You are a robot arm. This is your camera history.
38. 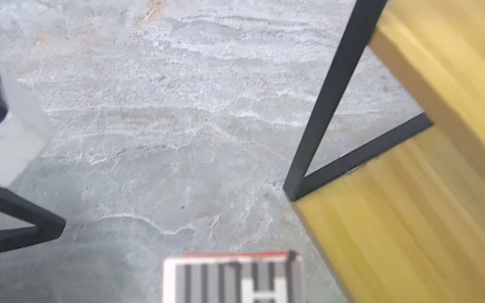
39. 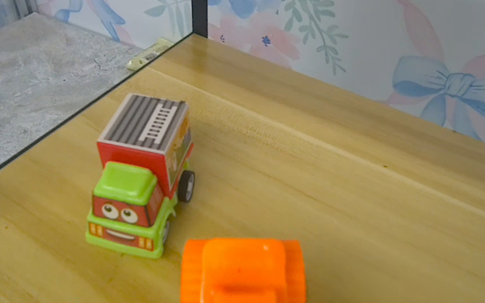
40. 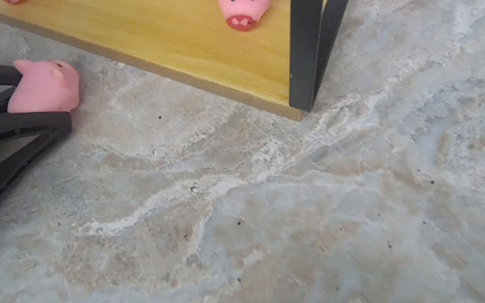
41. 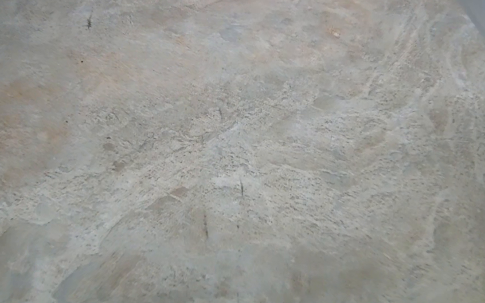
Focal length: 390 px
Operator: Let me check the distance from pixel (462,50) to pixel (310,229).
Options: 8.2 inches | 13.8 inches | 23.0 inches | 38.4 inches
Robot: 8.2 inches
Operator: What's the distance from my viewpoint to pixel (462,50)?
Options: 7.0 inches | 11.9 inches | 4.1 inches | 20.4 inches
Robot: 11.9 inches
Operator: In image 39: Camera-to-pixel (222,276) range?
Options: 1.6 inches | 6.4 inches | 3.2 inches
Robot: 3.2 inches
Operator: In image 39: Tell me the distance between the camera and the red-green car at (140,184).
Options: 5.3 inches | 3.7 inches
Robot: 5.3 inches
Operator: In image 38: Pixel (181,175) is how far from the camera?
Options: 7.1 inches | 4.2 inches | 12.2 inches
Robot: 12.2 inches
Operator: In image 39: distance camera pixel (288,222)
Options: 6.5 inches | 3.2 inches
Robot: 6.5 inches
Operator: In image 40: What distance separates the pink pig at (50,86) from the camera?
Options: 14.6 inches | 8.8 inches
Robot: 8.8 inches
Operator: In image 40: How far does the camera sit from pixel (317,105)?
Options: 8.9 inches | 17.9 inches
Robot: 8.9 inches
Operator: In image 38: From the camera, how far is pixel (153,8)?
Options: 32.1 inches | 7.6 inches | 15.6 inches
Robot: 15.6 inches
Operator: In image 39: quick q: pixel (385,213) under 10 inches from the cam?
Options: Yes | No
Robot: Yes
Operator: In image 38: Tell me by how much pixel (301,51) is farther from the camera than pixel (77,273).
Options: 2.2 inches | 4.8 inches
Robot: 4.8 inches
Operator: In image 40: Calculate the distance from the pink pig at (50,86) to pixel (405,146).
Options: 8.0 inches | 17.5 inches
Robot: 8.0 inches
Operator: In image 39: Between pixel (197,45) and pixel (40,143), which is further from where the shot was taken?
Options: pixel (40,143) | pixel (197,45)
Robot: pixel (197,45)
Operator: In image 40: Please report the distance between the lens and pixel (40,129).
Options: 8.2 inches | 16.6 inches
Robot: 8.2 inches
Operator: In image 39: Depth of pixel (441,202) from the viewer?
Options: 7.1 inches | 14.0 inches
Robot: 7.1 inches
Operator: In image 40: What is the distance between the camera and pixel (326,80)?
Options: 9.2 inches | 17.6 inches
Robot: 9.2 inches
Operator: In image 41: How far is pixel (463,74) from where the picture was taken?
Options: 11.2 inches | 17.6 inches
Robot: 11.2 inches
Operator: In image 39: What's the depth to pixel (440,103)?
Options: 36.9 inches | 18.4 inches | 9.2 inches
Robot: 18.4 inches
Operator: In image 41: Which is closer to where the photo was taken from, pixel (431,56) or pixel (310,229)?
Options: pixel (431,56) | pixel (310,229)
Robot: pixel (310,229)
